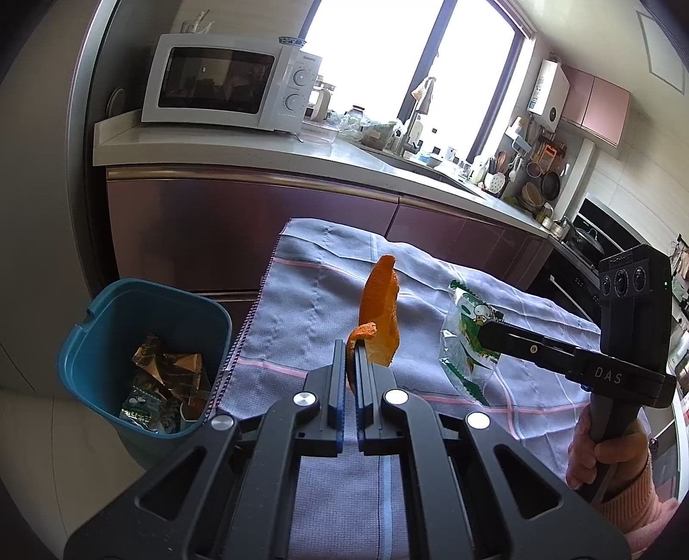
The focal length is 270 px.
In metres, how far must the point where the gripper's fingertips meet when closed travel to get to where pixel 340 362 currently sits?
0.025

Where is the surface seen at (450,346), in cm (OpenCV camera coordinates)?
(7.5, 5.0, 18.1)

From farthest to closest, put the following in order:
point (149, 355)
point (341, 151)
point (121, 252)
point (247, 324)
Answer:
1. point (341, 151)
2. point (121, 252)
3. point (149, 355)
4. point (247, 324)

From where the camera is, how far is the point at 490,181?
1.519 metres

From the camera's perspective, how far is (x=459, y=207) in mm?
802

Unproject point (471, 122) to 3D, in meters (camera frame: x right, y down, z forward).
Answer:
(0.828, -1.050, 1.423)

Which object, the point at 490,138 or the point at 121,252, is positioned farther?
the point at 490,138

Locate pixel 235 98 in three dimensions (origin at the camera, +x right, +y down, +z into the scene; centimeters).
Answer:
(-27.0, -43.4, 49.0)

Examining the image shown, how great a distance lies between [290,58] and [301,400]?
69.1cm

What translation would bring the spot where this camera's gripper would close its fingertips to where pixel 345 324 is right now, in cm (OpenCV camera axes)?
(-0.2, 1.1, 13.9)

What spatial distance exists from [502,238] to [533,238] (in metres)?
0.440

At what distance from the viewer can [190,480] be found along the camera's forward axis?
45 millimetres

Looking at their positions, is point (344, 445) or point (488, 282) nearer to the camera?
point (344, 445)

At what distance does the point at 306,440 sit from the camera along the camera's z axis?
0.065 m

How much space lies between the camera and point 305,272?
30.9 cm

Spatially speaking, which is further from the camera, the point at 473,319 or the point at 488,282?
the point at 488,282

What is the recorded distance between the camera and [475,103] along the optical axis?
1.330 m

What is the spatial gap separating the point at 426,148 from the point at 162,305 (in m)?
1.333

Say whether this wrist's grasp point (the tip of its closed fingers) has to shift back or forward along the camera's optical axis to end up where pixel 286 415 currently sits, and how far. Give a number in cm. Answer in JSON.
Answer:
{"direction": "back", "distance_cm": 6.1}

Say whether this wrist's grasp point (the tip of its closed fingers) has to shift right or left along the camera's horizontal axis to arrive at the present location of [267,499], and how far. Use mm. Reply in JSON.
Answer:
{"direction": "left", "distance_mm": 17}

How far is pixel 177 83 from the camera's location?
1.303 feet

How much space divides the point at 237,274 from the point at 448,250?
71.9cm

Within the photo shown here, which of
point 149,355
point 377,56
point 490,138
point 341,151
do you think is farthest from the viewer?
point 490,138

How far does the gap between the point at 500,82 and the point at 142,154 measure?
2.081m

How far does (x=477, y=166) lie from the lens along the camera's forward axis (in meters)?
1.550

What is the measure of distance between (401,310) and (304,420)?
0.248m

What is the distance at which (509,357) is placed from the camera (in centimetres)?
32.3
